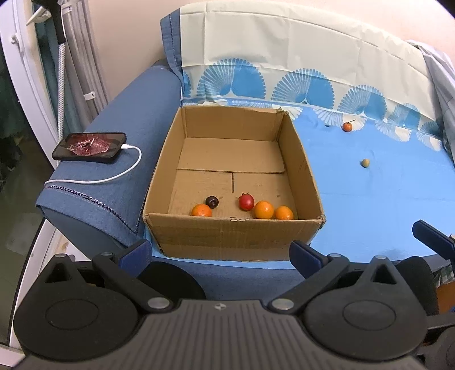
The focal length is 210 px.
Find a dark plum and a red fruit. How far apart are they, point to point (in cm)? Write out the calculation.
Dark plum: at (212, 201), depth ≈ 41.8 cm
Red fruit: at (246, 201), depth ≈ 41.5 cm
Gap across the image ≈ 6.7 cm
Depth gap = 41.8 - 41.5 = 0.3 cm
Total distance = √(gap across the image² + depth gap²) = √(6.7² + 0.3²) = 6.7 cm
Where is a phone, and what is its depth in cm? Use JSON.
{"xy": [90, 147], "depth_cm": 34.0}
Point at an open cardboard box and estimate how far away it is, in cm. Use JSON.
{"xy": [159, 182], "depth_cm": 37.6}
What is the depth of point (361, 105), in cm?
72.5
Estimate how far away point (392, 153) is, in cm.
60.2
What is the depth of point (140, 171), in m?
0.391
